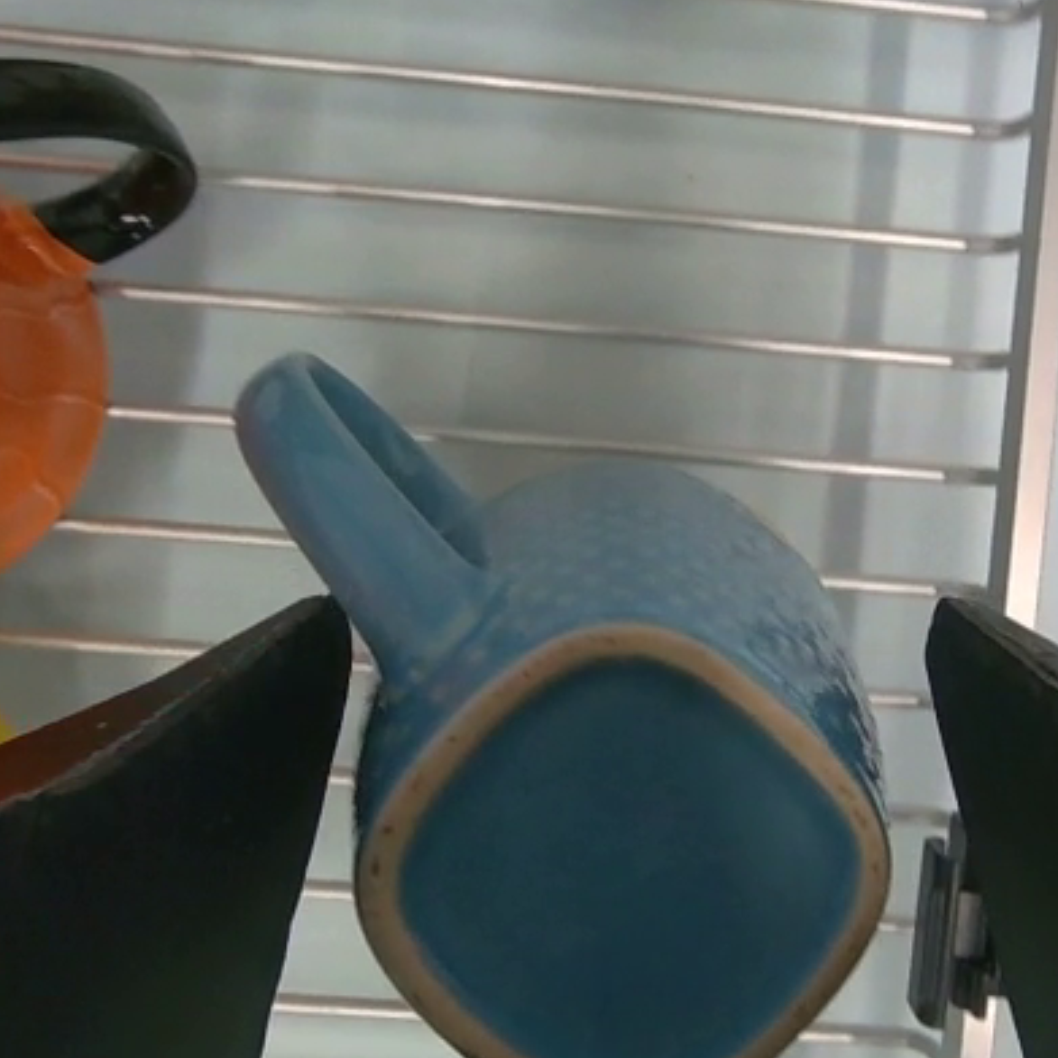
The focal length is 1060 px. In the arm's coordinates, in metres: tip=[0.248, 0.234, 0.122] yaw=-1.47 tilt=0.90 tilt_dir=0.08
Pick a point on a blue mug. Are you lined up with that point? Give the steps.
Blue mug: pixel (612, 837)
Where the gripper would land if lowered straight down: (636, 623)
Gap right in the image ≈ -0.003 m
Gap up in the image ≈ -0.018 m
Image right, in the arm's axes = (cos(yaw), sin(yaw)) = (cos(-1.47), sin(-1.47)) = (0.101, -0.995)
Image up, in the arm's axes = (-sin(yaw), cos(yaw)) = (0.995, 0.101)
Move = gap right * image right + gap up * image up = -0.003 * (0.101, -0.995) + (-0.018) * (0.995, 0.101) = (-0.018, 0.001) m
New position = tip + move = (0.248, 0.234) + (-0.018, 0.001) = (0.230, 0.235) m
Distance to move = sqrt((-0.018)^2 + 0.001^2) = 0.018 m
Lined up (within 0.02 m)? 0.018 < 0.02, so yes
